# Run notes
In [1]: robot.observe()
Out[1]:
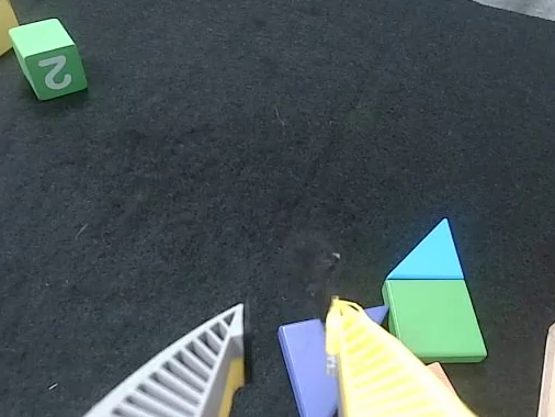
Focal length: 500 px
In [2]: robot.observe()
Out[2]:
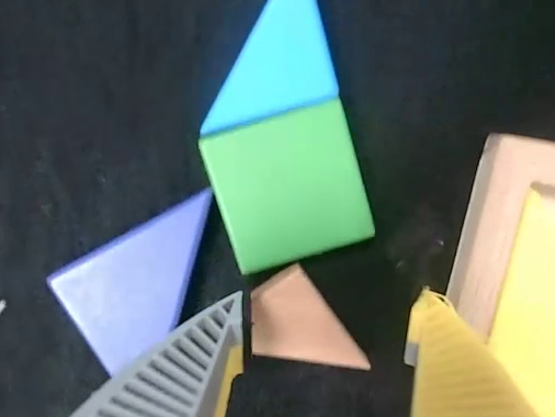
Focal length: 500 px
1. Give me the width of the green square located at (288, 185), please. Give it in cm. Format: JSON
{"answer_cm": 3.4}
